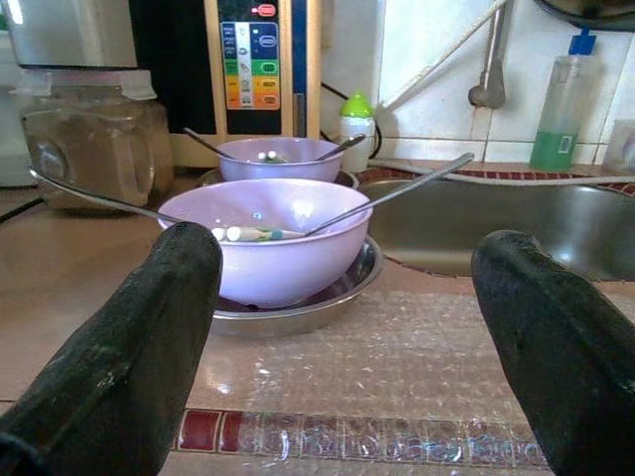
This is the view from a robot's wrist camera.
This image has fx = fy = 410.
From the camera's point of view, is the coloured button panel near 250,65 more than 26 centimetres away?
Yes.
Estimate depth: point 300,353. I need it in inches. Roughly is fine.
9 inches.
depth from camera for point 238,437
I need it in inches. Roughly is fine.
8 inches.
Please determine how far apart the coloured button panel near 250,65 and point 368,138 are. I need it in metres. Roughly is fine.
0.19 metres.
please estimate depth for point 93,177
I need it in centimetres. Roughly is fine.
41 centimetres.
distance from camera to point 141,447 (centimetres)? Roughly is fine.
6 centimetres.
